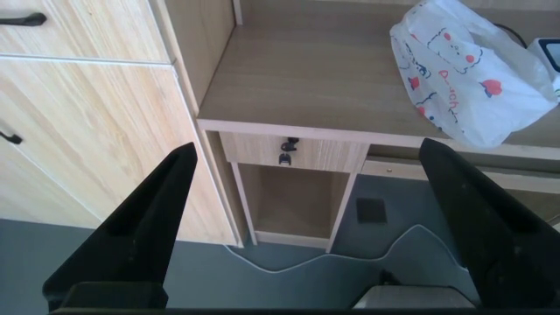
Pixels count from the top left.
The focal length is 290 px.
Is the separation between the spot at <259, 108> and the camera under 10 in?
Nope
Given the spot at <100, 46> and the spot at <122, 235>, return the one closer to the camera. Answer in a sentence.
The spot at <122, 235> is nearer.
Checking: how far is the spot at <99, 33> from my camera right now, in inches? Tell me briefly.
About 13.6 in from the camera.
